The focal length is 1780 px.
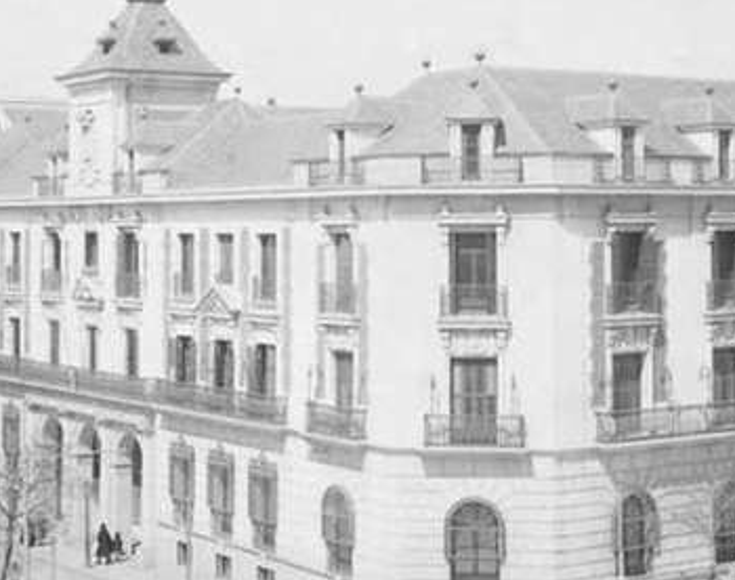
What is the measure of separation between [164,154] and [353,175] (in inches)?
473

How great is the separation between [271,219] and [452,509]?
9423 mm

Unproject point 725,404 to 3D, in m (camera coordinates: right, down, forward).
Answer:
(8.65, 2.76, 42.86)

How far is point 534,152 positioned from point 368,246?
4.48 metres

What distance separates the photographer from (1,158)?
6508 cm

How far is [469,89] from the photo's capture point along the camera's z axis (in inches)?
1672

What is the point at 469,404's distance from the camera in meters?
40.5

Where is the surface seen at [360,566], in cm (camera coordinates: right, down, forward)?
(-17, 642, 4130)

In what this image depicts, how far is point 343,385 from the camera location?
42479 mm

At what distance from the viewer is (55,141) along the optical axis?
61.2 m

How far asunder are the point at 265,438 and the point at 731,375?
11766 millimetres

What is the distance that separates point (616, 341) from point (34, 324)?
76.6ft

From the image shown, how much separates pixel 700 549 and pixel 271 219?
1340 centimetres

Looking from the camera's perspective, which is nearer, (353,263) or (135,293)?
(353,263)

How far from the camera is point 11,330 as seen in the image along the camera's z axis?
194 ft

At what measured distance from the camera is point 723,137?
43.9 meters

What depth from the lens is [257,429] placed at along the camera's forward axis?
45.2 meters

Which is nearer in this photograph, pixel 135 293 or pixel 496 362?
pixel 496 362

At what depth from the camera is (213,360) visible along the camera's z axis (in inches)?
1885

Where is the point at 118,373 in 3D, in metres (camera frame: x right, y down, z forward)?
(-7.33, 2.44, 52.40)
